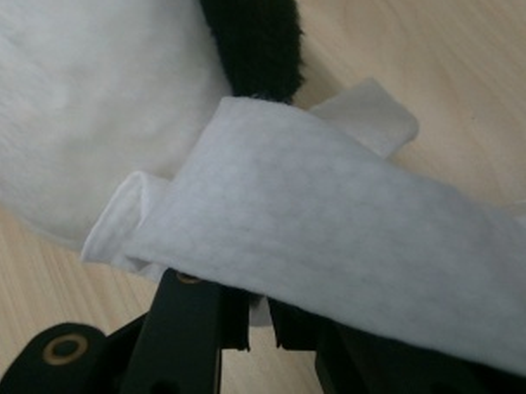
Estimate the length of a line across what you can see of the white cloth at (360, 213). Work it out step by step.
Physical span: about 3.2 cm
Opposite edges: (332, 319), (376, 157)
Span in pixels = sqrt((376 - 332)^2 + (319 - 157)^2) = 168 px
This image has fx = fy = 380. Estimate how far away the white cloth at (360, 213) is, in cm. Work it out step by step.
Distance = focal length * physical span / span in pixels = 380 * 3.2 / 168 = 7.2 cm
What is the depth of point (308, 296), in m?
0.07
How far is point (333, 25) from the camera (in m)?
0.18
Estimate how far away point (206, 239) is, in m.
0.08
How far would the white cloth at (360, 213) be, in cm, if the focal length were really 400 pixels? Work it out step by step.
Distance = focal length * physical span / span in pixels = 400 * 3.2 / 168 = 7.6 cm
